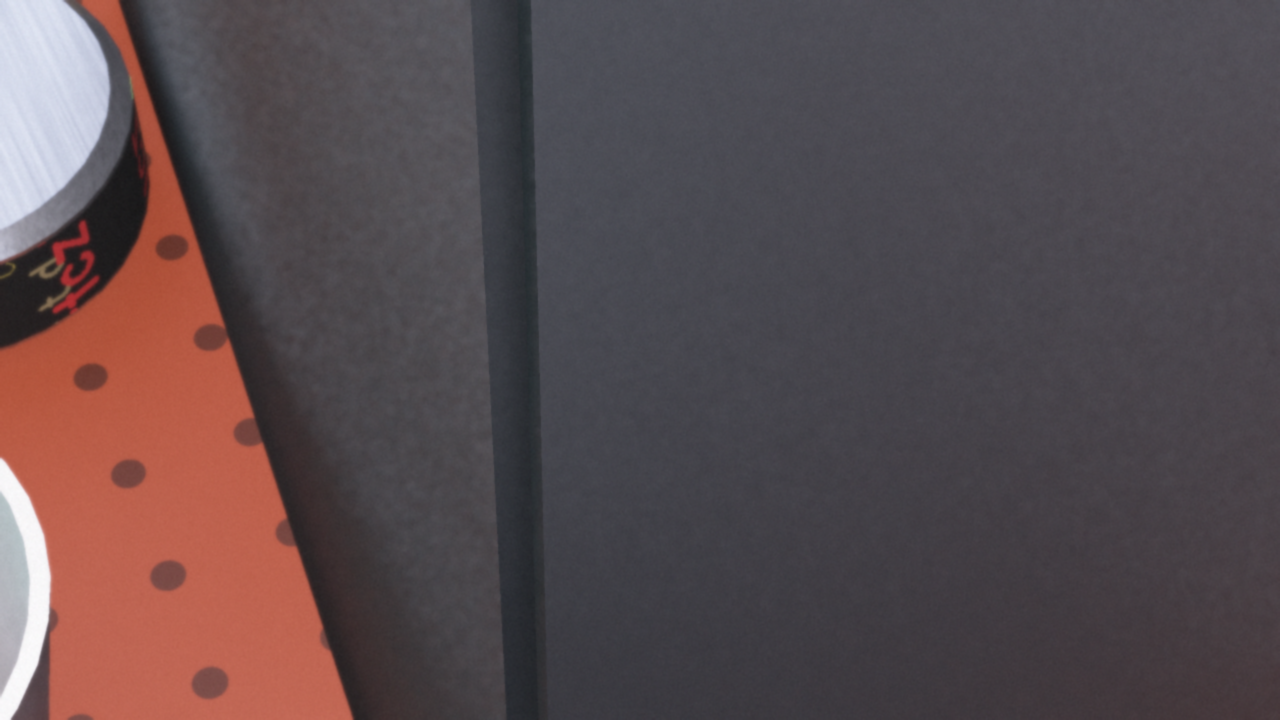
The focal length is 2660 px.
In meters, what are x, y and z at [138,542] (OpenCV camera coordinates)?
(-0.098, 0.036, 0.517)

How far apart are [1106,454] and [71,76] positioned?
0.322 m

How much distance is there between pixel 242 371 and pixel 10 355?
0.050m

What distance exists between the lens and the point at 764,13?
198mm

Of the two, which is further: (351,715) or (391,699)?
(351,715)

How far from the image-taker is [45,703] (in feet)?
1.410

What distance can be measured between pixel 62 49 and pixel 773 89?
36.5 centimetres

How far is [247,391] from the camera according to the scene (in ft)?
1.751

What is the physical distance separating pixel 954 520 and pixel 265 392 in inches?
9.37

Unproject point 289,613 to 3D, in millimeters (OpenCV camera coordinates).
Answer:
(-67, 49, 509)

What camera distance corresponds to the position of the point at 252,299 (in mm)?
458

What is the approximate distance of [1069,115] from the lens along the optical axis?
8.74 inches

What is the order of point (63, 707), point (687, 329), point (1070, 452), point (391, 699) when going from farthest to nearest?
1. point (63, 707)
2. point (391, 699)
3. point (1070, 452)
4. point (687, 329)

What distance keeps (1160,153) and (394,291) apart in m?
0.084

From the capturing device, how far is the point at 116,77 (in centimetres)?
54.3

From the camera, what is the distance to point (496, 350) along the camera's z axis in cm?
22.7

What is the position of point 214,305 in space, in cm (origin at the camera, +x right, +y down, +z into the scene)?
(-8.8, -1.1, 55.1)

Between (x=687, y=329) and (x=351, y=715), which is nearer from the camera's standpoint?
(x=687, y=329)

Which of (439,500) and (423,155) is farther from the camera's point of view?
(439,500)

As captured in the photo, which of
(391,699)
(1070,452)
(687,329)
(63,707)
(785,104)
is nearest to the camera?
(785,104)

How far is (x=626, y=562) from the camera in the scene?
25.6cm

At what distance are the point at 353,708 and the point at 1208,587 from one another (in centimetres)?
21.9

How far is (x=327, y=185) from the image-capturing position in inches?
12.07
